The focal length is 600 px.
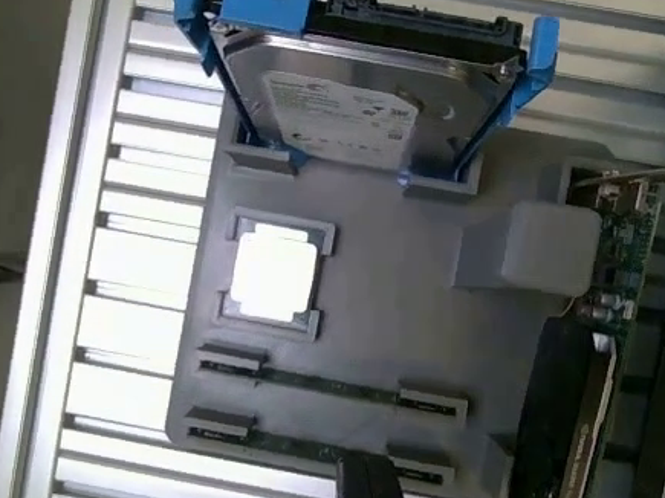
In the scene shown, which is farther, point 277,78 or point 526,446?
point 526,446

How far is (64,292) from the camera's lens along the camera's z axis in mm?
345

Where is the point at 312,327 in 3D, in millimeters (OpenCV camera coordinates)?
(-11, 43, 322)

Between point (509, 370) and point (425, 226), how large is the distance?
3.60 inches

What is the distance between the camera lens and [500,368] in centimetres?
32.8

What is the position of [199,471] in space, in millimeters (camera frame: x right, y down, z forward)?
(-77, 128, 337)

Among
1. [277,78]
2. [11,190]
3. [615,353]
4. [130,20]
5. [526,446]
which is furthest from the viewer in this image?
[11,190]

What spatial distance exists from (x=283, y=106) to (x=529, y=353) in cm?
18.9

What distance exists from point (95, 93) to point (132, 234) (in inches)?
3.32

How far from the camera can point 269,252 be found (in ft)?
1.06

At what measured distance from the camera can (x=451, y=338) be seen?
13.01 inches

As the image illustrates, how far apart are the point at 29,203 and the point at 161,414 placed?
3.298ft

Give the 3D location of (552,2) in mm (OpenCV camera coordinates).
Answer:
(123, -137, 347)

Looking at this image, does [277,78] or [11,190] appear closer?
[277,78]

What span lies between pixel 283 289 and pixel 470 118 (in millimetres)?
140

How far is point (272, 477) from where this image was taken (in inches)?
13.18

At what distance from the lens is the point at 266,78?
0.735ft

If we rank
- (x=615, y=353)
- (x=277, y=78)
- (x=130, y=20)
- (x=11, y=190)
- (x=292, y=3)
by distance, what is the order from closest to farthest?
(x=292, y=3)
(x=277, y=78)
(x=615, y=353)
(x=130, y=20)
(x=11, y=190)

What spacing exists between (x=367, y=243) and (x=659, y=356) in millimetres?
170

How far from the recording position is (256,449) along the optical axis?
0.31 meters

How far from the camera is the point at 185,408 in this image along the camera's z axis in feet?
1.09

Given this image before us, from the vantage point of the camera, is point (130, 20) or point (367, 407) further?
point (130, 20)

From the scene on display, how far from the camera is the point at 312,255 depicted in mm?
322
